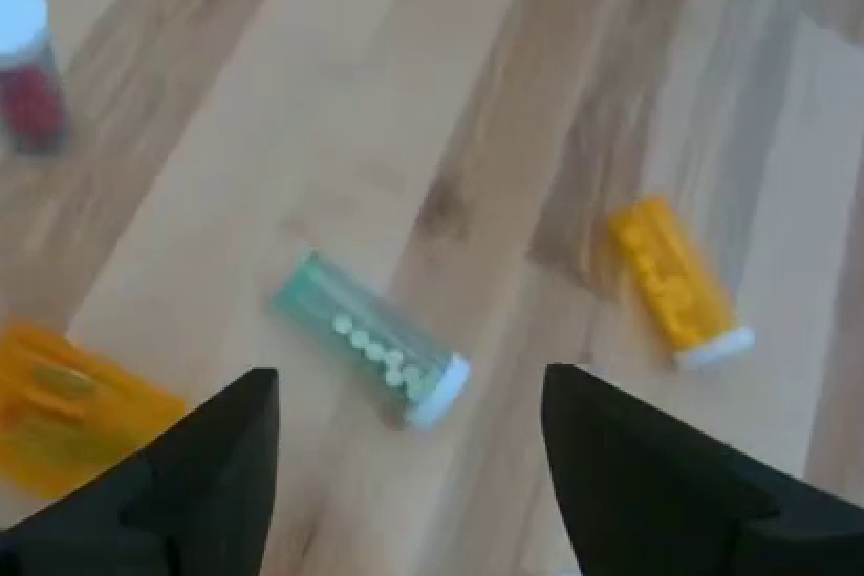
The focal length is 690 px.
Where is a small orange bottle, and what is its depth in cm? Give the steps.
Pixel: (55, 411)
Endpoints: (26, 489), (95, 357)
Span in the image = sqrt((95 - 26)^2 + (489 - 357)^2) = 149 px
Real span: about 4.0 cm
Depth = focal length * real span / span in the image = 690 * 4.0 / 149 = 18.5 cm
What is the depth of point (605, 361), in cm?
25.2
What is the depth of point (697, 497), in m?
0.065
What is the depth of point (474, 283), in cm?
25.0
